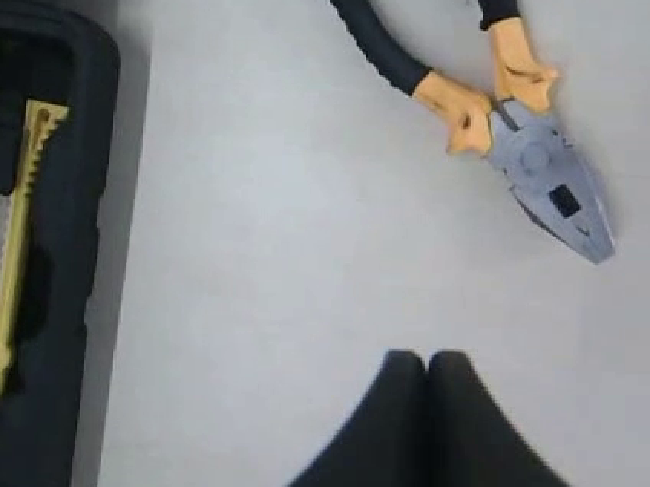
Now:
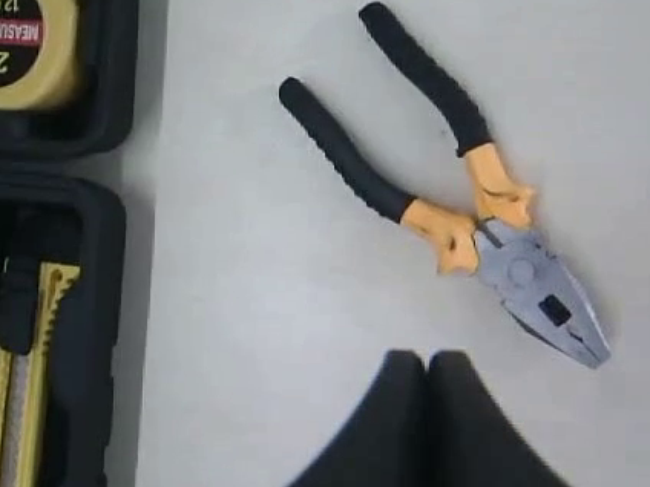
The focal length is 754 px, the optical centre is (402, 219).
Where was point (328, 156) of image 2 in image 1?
[342, 16]
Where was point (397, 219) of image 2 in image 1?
[410, 91]
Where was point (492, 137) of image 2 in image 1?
[520, 10]
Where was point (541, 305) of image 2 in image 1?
[551, 194]
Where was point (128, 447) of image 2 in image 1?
[110, 301]
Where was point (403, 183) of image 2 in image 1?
[420, 52]
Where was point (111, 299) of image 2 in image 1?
[100, 145]
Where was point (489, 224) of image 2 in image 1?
[507, 105]
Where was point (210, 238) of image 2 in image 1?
[209, 93]
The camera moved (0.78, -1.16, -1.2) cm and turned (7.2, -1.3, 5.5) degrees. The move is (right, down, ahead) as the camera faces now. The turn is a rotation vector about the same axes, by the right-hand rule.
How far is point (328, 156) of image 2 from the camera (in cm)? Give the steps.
Match in image 1: (342, 16)
Lens distortion: small
With the camera's turn undone = (342, 16) rotated by (-7.2, 1.3, -5.5) degrees = (346, 121)
Disparity in y = 121 - 156 = -35 px
Pixels from centre = 121 - 219 = -98 px
Depth = (focal length * move down - pixels from centre * move ahead) / disparity = (754 * (-1.16) - (-98) * (-1.2)) / (-35) = (-874.64 - 117.6) / (-35) = -992.24 / (-35) = 28.3 cm
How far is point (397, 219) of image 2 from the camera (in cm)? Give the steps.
Match in image 1: (410, 91)
Lens distortion: small
With the camera's turn undone = (410, 91) rotated by (-7.2, 1.3, -5.5) degrees = (419, 186)
Disparity in y = 186 - 219 = -33 px
Pixels from centre = 186 - 219 = -33 px
Depth = (focal length * move down - pixels from centre * move ahead) / disparity = (754 * (-1.16) - (-33) * (-1.2)) / (-33) = (-874.64 - 39.6) / (-33) = -914.24 / (-33) = 27.7 cm
